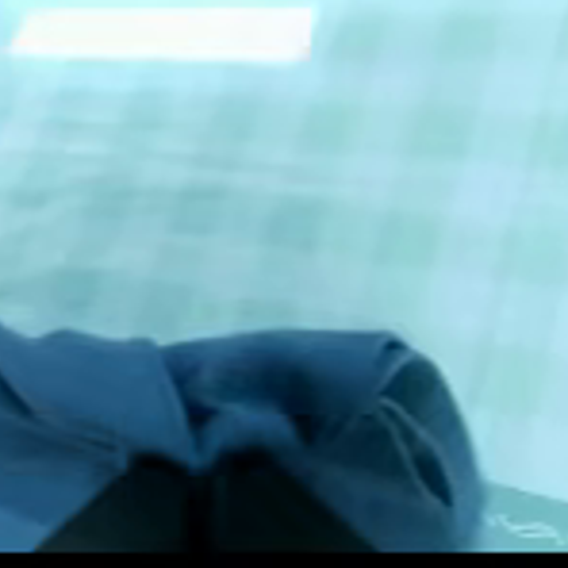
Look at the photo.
| which nearer the spot at (x=86, y=63) or the spot at (x=358, y=147) | the spot at (x=358, y=147) |
| camera depth of the spot at (x=63, y=101) | 27.7 inches |
| nearer the camera, the spot at (x=163, y=243) or the spot at (x=512, y=301) | the spot at (x=512, y=301) |
| the spot at (x=90, y=197) / the spot at (x=163, y=243) distance | 3.2 inches |
